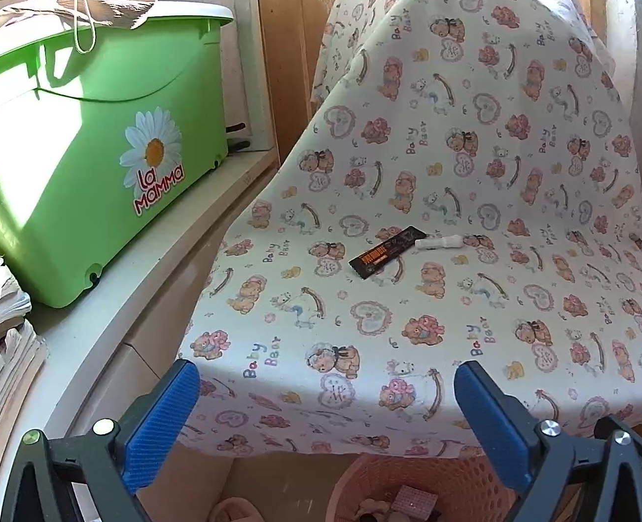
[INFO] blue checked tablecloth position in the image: Not found
